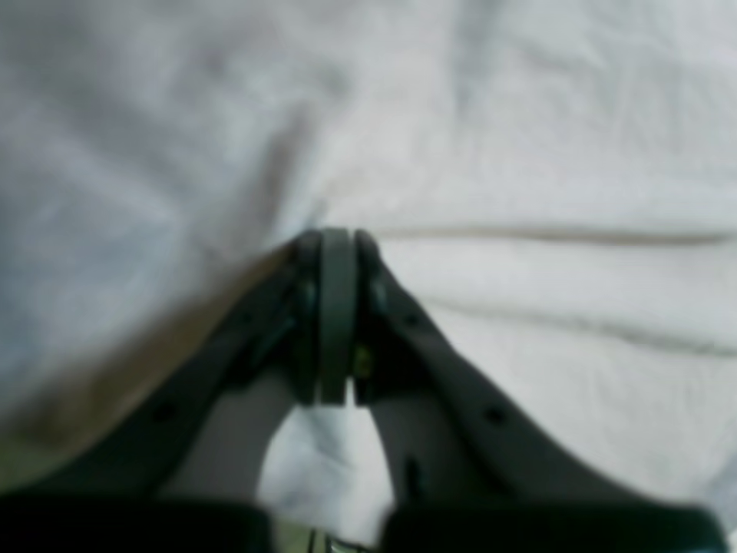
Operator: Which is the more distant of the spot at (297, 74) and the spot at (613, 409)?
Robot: The spot at (613, 409).
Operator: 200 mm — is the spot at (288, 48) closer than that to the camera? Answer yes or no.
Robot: Yes.
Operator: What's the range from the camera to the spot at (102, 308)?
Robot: 104 mm.
